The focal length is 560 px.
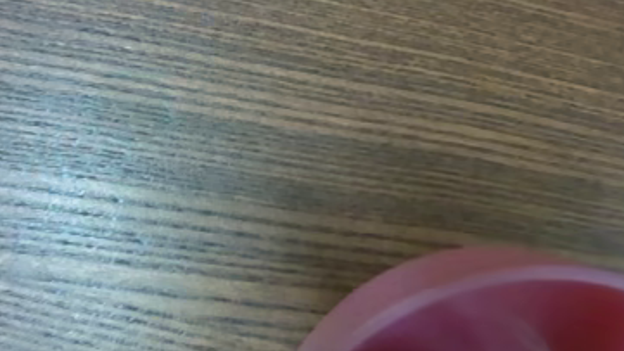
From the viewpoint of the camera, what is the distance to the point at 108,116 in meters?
0.113

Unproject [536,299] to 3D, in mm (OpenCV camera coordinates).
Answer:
(41, 23, 99)

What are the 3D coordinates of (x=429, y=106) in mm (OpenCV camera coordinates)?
(25, -14, 117)

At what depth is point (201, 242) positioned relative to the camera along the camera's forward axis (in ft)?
0.361

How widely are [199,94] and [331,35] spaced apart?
0.029 metres

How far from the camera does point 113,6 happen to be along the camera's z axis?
4.58 inches

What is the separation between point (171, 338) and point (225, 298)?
1.2 cm

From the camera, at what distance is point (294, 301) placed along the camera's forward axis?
10.9 centimetres

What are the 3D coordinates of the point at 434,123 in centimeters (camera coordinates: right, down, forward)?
(2.6, -1.1, 11.7)

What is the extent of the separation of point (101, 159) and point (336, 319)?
5.4 centimetres

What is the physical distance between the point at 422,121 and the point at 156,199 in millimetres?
56

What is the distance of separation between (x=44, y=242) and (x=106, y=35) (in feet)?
0.138

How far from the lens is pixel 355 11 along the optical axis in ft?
0.392

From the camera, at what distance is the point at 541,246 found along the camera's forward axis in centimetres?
11.4

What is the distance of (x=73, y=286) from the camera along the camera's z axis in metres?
0.107

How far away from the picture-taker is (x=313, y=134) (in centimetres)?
11.5

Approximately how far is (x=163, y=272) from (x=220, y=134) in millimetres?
29

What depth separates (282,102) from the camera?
11.5cm
